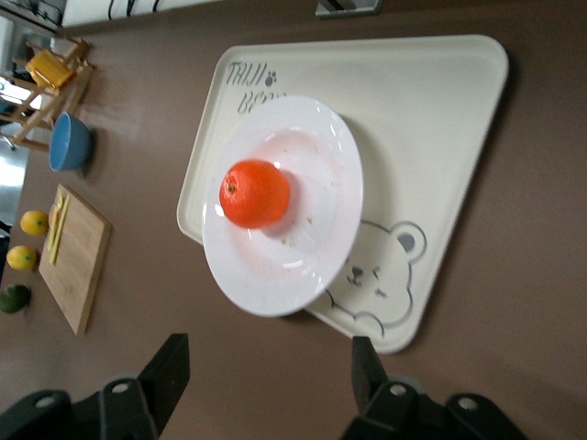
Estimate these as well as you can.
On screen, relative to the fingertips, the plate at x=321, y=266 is higher.
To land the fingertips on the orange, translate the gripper 2.8 cm left, 6.6 cm up and 19.4 cm forward.
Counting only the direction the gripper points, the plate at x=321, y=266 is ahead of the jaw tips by 17.2 cm.
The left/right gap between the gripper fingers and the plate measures 3.7 cm right.
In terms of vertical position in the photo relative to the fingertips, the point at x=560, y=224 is further up.
